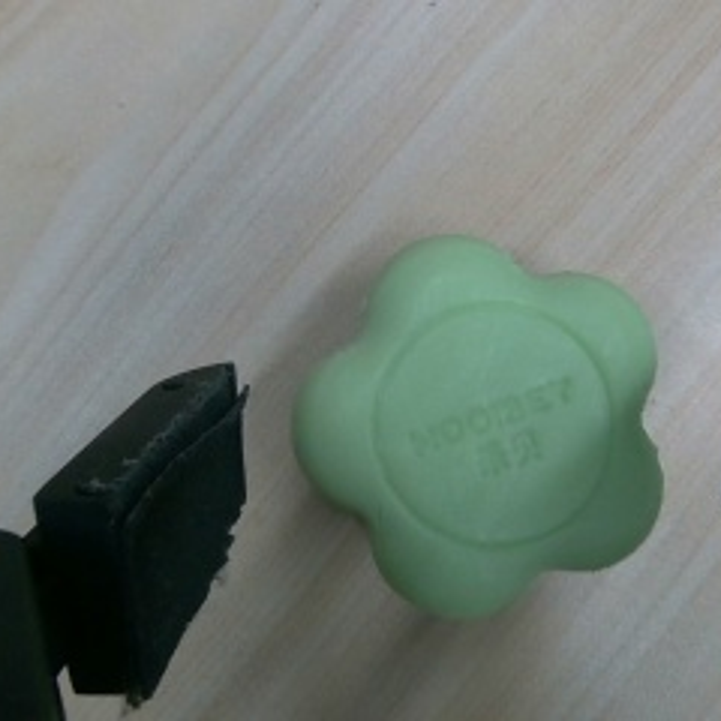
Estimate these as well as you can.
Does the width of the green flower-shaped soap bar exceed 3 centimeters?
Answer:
yes
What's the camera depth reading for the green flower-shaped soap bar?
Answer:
From the viewpoint of this photo, the green flower-shaped soap bar is 10.3 centimeters away.
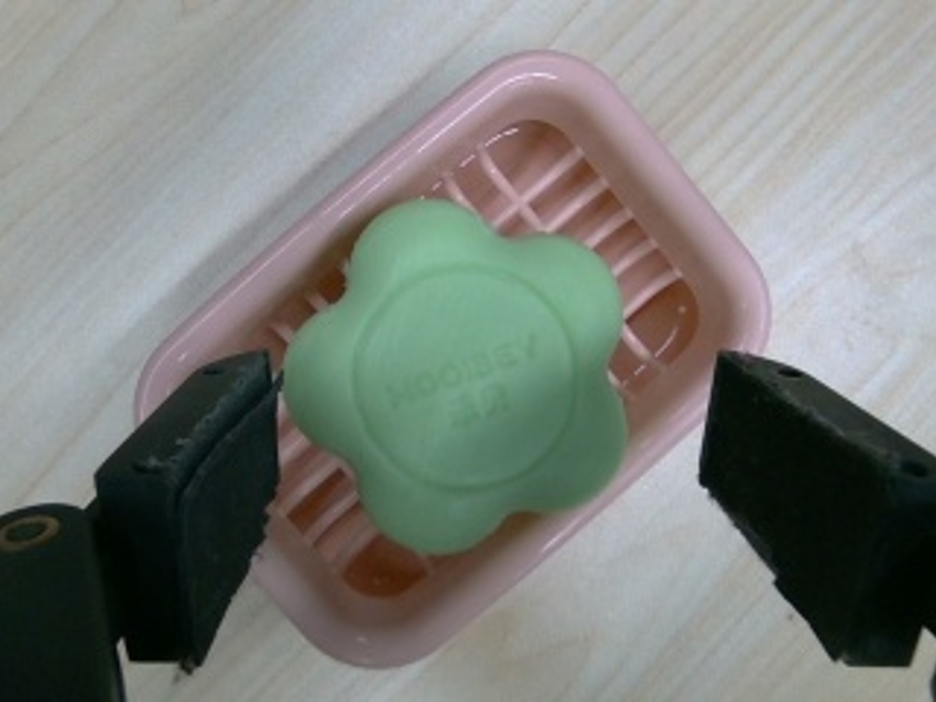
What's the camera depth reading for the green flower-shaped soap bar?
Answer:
From the viewpoint of this photo, the green flower-shaped soap bar is 10.8 centimeters away.
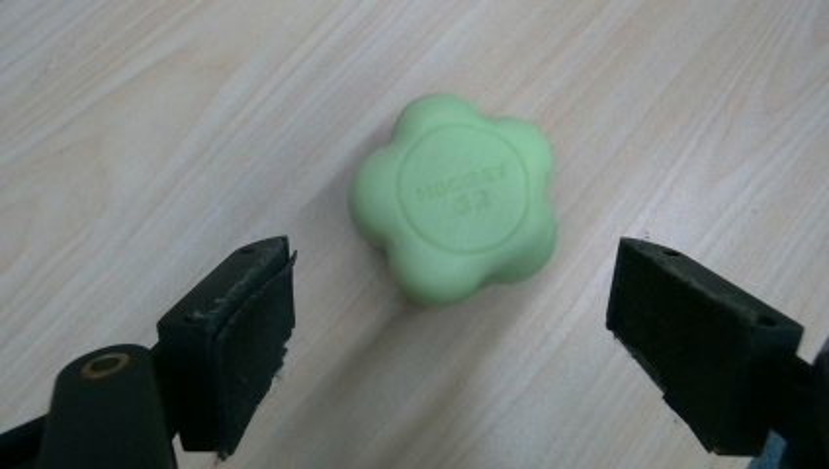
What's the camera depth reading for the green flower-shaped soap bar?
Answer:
From the viewpoint of this photo, the green flower-shaped soap bar is 12.1 centimeters away.
